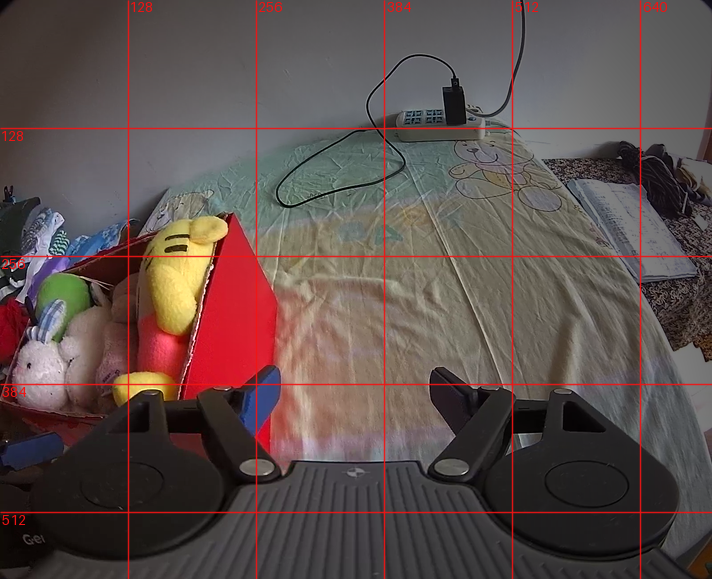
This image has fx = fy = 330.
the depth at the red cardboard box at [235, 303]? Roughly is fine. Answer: I'd estimate 25 centimeters.
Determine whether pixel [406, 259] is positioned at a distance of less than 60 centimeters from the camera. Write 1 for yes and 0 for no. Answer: 1
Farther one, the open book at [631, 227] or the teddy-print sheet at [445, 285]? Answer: The open book is the more distant one.
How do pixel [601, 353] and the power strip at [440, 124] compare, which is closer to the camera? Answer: That would be pixel [601, 353].
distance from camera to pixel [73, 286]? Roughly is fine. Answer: 26 centimeters, roughly.
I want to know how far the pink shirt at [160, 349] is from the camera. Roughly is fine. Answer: 19 centimeters from the camera.
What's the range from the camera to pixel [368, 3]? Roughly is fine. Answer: Its depth is about 43 centimeters.
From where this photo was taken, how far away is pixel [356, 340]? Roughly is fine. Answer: It's 32 centimeters away.
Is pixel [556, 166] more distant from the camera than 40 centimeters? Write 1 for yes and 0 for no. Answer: 1
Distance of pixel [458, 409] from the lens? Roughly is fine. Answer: Maybe 10 centimeters.
